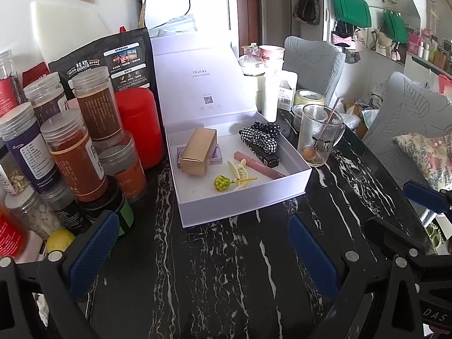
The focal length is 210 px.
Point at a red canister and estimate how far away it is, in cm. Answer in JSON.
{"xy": [139, 127], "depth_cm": 35.6}
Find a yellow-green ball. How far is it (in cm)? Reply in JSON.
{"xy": [222, 183], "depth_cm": 34.0}
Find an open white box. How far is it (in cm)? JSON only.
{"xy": [241, 199], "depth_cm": 29.5}
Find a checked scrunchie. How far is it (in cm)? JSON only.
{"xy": [261, 135], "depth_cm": 39.2}
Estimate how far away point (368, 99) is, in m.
1.497
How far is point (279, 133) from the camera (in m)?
0.389
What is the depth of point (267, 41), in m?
3.212
